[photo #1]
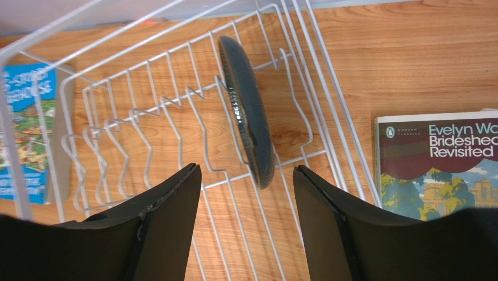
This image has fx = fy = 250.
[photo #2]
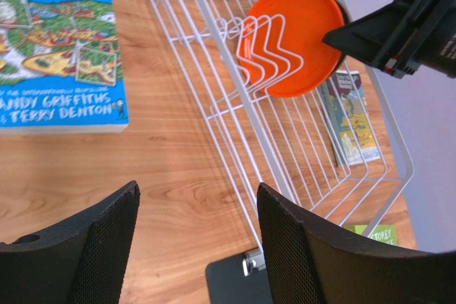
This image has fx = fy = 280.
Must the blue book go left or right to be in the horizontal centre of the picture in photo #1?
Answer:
right
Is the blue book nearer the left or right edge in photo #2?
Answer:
left
